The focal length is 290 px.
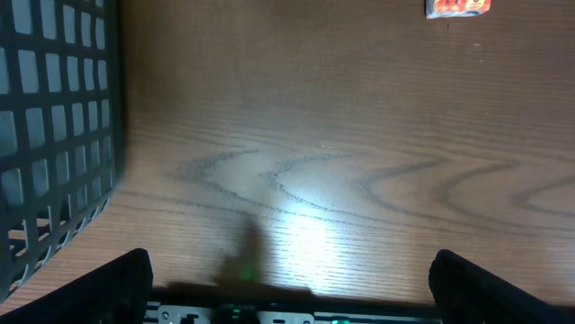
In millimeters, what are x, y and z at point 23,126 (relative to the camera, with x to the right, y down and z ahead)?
(-169, -23, 184)

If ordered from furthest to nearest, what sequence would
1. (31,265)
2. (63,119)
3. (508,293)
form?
(63,119) → (31,265) → (508,293)

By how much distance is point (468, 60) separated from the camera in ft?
1.030

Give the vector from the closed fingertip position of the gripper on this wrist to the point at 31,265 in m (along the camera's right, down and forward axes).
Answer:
(-0.177, 0.037, 0.105)

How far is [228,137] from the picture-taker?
1.105 feet

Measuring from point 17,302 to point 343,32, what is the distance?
21.55 inches

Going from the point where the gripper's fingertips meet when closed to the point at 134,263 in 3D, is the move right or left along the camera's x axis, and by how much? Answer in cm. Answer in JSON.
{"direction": "left", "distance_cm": 4.5}

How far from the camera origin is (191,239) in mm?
371

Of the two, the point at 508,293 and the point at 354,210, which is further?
the point at 354,210

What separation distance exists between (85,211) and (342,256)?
0.290 m

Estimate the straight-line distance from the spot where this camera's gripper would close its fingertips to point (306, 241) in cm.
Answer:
28.5

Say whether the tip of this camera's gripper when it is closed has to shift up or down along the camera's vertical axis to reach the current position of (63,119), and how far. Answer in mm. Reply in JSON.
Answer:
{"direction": "up", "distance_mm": 67}

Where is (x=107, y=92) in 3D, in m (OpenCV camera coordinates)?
(-0.181, -0.070, 0.288)

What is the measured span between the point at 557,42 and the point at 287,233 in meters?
0.365

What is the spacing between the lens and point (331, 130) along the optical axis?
0.334 metres

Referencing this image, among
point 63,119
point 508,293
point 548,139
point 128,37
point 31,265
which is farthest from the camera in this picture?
point 548,139

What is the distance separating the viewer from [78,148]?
24.7 centimetres

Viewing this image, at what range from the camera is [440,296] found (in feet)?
0.292

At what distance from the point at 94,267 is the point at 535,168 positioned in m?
0.568

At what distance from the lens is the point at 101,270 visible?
0.076 meters

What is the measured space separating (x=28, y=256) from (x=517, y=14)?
1.577 feet

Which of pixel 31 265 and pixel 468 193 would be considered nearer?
pixel 31 265

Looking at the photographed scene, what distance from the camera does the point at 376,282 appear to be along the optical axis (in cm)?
38.6

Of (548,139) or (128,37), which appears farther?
(548,139)

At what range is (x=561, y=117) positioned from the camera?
1.080 ft

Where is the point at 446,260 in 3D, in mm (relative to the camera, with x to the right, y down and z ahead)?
(47, 29, 86)

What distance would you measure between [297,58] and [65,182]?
0.243 m
